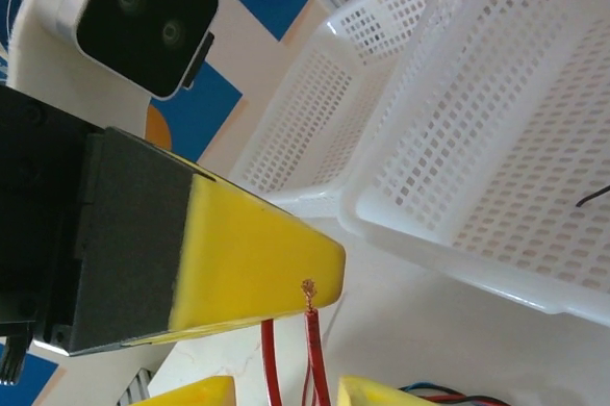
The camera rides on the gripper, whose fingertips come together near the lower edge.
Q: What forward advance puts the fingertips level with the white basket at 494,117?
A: 333 mm
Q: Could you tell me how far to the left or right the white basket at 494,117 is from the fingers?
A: 198 mm right
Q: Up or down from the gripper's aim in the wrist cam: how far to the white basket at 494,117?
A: 12 mm up
